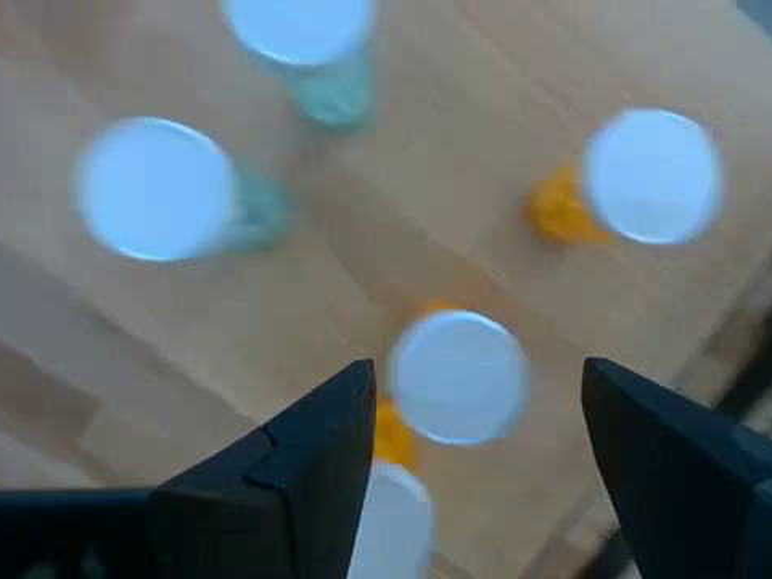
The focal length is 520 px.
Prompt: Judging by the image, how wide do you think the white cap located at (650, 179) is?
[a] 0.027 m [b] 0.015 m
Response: a

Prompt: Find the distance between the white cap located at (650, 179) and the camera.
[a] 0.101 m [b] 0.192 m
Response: a

